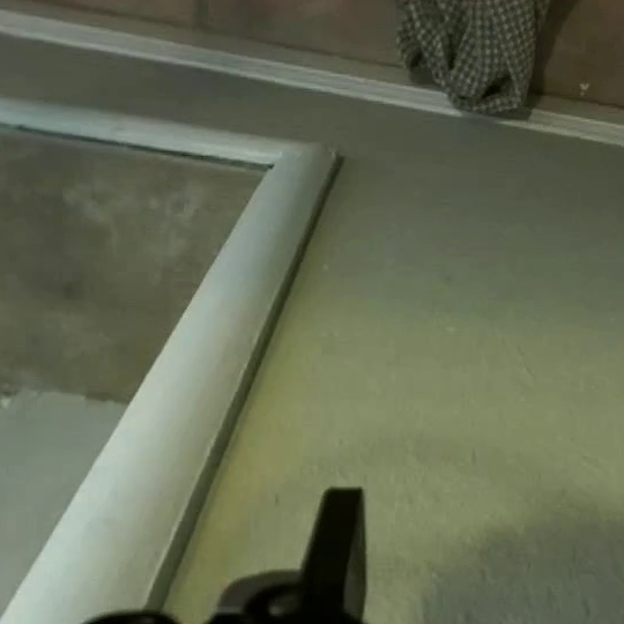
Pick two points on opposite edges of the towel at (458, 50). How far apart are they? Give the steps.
Physical size ~ 15.3 cm
Opposite edges: (399, 50), (536, 50)
Size in pixels = 536 - 399 = 137 px
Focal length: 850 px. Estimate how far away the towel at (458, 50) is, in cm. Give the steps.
Depth = focal length * physical size / size in pixels = 850 * 15.3 / 137 = 94.9 cm
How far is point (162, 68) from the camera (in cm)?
84.4
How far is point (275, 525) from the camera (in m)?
0.341
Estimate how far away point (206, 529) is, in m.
0.327
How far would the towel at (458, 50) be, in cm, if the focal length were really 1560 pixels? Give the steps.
Depth = focal length * physical size / size in pixels = 1560 * 15.3 / 137 = 174.2 cm
